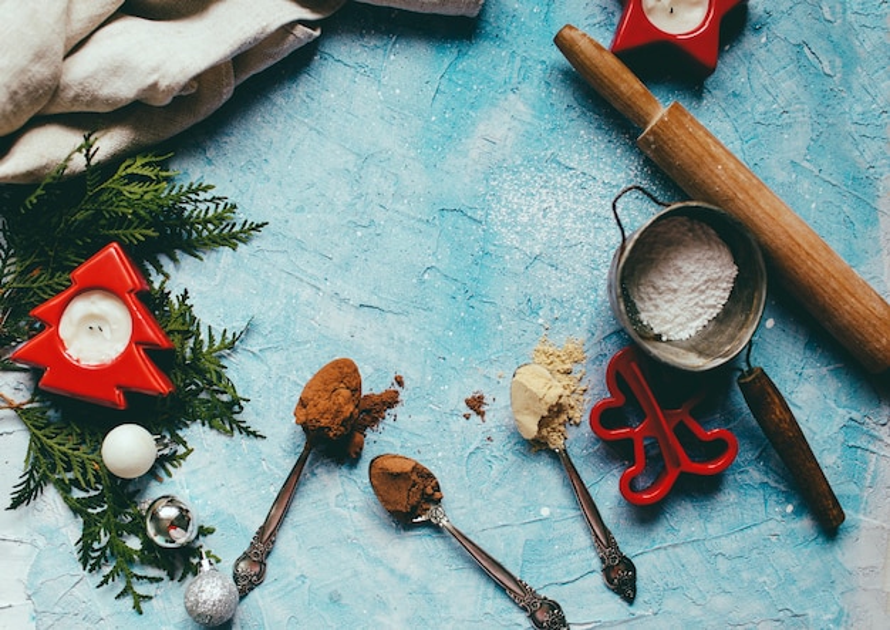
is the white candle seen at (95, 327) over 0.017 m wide Yes.
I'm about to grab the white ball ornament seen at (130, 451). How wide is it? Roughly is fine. The white ball ornament seen at (130, 451): about 0.03 m.
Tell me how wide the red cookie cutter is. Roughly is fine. I'd estimate 0.07 m.
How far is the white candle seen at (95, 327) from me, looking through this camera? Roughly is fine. 0.65 m or so.
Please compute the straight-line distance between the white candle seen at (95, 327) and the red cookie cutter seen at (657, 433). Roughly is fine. The distance is about 0.30 m.
